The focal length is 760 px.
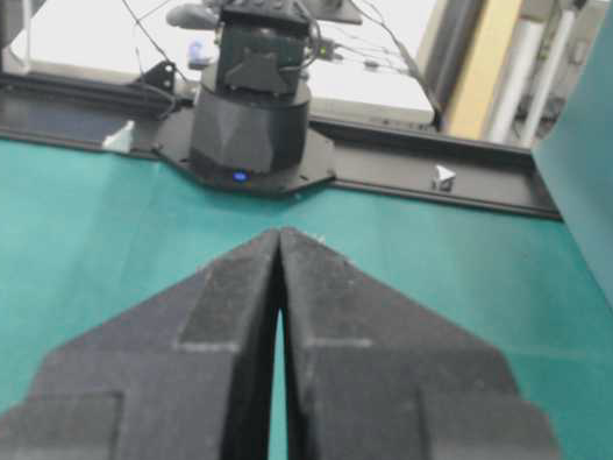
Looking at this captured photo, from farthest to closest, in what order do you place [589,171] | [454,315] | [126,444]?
[589,171]
[454,315]
[126,444]

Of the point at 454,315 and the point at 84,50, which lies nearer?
the point at 454,315

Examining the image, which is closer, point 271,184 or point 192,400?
point 192,400

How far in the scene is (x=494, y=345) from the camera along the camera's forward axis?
58.9 cm

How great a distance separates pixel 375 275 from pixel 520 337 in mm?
126

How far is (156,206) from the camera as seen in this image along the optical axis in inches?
26.82

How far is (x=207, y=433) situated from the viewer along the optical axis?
0.259 feet

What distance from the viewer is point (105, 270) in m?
0.58

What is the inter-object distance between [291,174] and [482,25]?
1.13 m

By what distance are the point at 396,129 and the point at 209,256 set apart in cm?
33.9

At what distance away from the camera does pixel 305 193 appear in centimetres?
74.4

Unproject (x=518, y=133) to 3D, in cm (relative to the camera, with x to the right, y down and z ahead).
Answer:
(50.9, -23.3, 184.1)

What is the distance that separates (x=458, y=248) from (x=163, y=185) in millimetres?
283

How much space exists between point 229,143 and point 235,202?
0.181ft

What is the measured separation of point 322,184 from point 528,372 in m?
0.28

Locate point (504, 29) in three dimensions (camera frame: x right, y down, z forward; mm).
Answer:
(441, -447, 1704)

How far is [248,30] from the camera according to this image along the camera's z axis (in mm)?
665

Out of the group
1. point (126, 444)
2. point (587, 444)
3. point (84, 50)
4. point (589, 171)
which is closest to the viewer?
point (126, 444)

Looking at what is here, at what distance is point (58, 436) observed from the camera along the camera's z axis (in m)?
0.08

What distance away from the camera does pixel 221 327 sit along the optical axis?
0.324ft

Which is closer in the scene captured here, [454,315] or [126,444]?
[126,444]

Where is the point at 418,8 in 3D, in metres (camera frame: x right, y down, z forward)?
(0.257, -0.509, 1.751)

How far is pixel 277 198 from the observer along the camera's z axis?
718 mm
